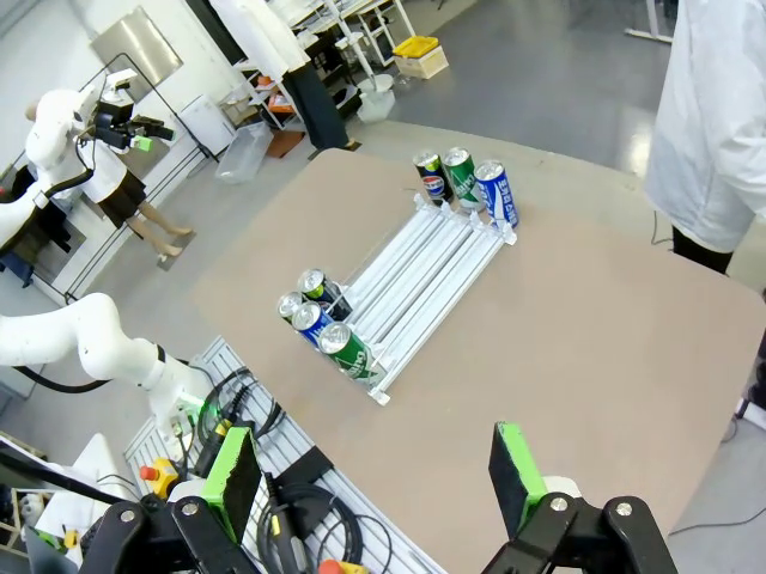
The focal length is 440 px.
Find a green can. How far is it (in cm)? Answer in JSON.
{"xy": [341, 346], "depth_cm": 60.6}
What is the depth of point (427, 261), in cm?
81.2
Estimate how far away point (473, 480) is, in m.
0.560
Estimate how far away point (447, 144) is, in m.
2.528
